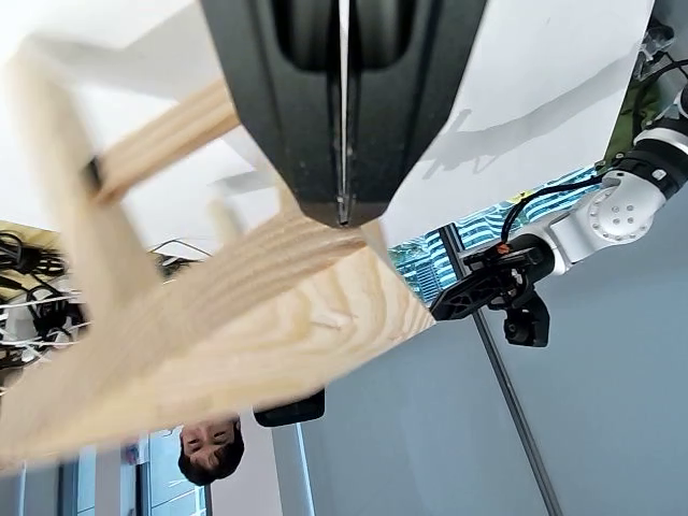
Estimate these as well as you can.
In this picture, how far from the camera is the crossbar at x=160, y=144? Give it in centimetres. 16.2cm
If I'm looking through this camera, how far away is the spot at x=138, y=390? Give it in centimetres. 12.9cm
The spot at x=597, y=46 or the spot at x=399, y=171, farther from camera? the spot at x=597, y=46
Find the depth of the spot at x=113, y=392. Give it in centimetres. 12.6cm
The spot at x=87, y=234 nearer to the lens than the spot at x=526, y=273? yes
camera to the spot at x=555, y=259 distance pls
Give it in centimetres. 32.5cm
